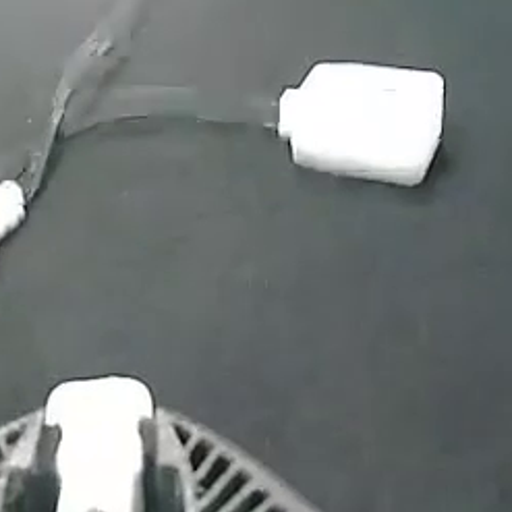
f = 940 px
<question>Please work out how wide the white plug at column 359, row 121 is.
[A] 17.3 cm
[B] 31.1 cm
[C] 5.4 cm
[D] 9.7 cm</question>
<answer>C</answer>
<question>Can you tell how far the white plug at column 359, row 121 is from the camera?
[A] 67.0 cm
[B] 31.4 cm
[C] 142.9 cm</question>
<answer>B</answer>
